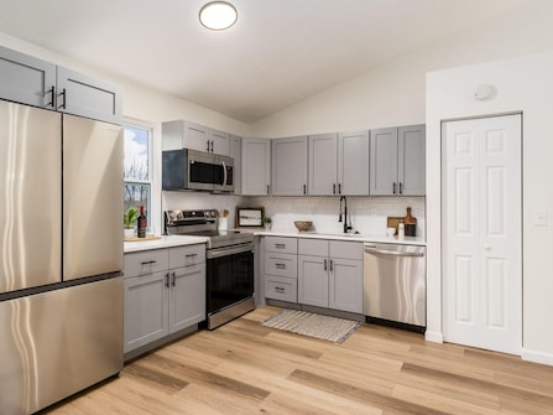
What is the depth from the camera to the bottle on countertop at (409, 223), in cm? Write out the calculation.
Edge pixels: (409, 206), (409, 236)
Actual span parallel to the image plane ~ 35.2 cm
Span in pixels = 236 - 206 = 30 px
Focal length ~ 360 px
Distance from the camera = focal length * actual span / span in pixels = 360 * 35.2 / 30 = 422.4 cm
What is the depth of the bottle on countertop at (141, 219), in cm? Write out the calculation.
Edge pixels: (141, 205), (141, 238)
Actual span parallel to the image plane ~ 32.7 cm
Span in pixels = 238 - 205 = 33 px
Distance from the camera = focal length * actual span / span in pixels = 360 * 32.7 / 33 = 356.7 cm
